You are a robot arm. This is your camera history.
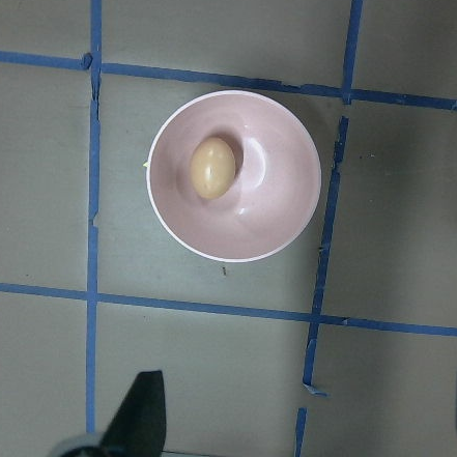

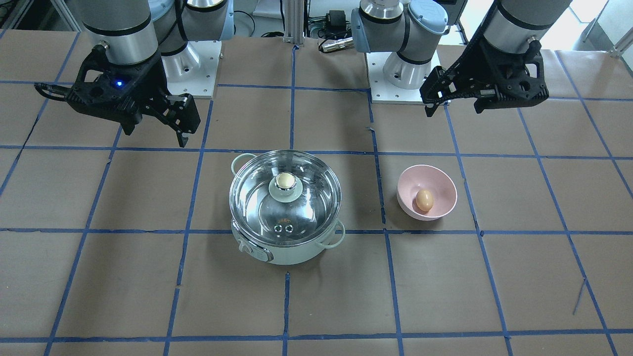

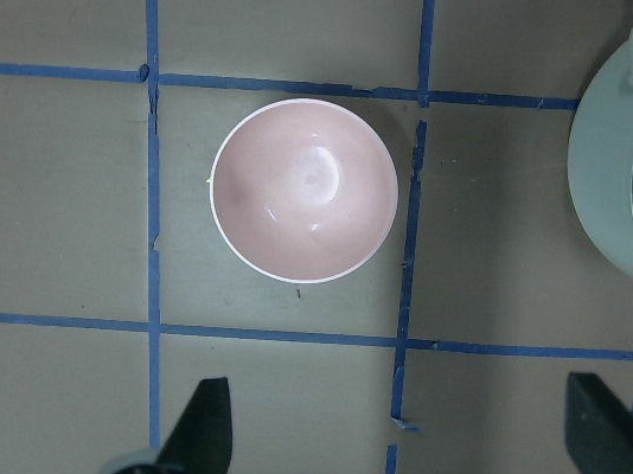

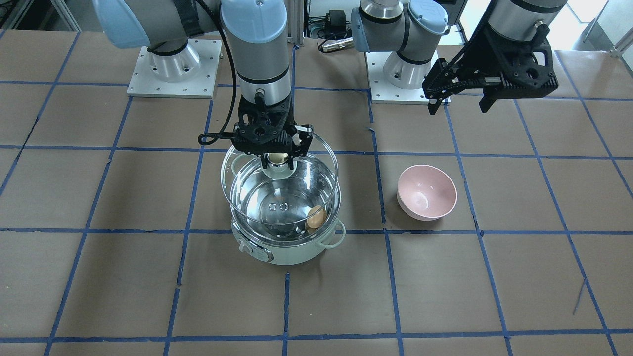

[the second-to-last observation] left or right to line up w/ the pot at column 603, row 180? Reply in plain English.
Relative to the gripper, the pot at column 603, row 180 is on the right.
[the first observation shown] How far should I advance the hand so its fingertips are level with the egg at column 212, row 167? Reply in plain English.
Depth-wise, along the approach, the egg at column 212, row 167 lies in front of the fingers by 28.8 centimetres.
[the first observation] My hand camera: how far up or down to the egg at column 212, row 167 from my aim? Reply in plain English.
Viewed through the wrist-mounted camera, the egg at column 212, row 167 is displaced vertically from the gripper's boresight by 6.4 centimetres up.
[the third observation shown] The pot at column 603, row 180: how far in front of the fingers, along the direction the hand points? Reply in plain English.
The along-axis distance from the fingertips to the pot at column 603, row 180 works out to 25.4 centimetres.
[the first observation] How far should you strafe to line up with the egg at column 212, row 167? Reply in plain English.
The arm's lateral step to align the jaws with the egg at column 212, row 167 is 6.7 centimetres to the left.
